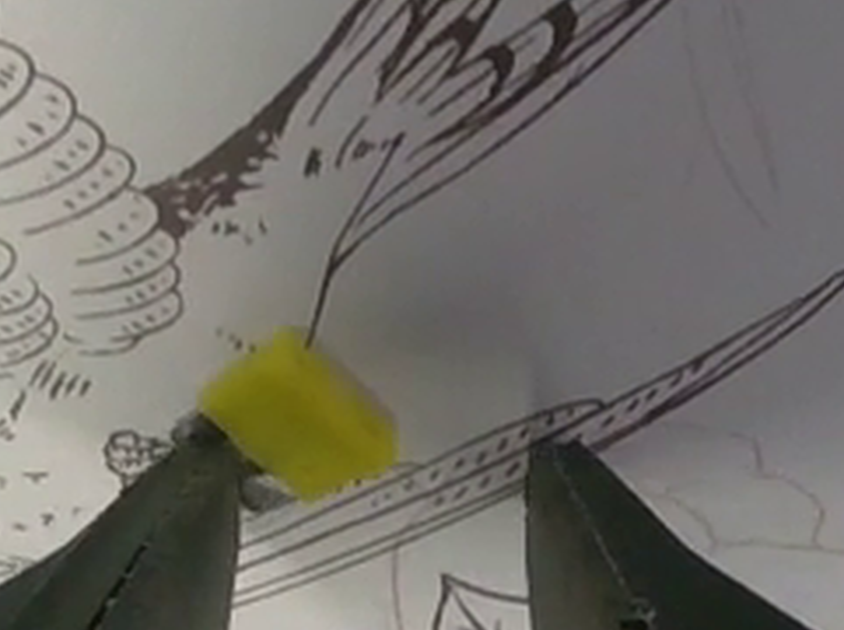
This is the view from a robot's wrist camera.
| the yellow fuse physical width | 1.9 centimetres |
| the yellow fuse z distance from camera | 14.2 centimetres |
